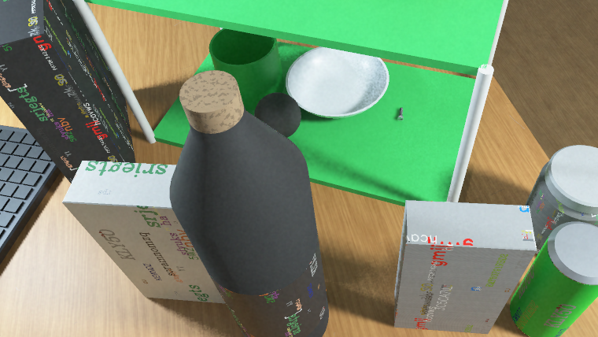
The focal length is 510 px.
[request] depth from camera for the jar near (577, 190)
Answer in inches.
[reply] 17.1 inches
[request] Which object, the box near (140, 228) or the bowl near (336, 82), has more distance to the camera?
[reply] the bowl
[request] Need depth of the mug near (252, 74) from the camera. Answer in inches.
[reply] 24.4 inches
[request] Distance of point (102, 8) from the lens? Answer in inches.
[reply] 33.5 inches
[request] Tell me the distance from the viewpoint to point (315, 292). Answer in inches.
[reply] 16.1 inches
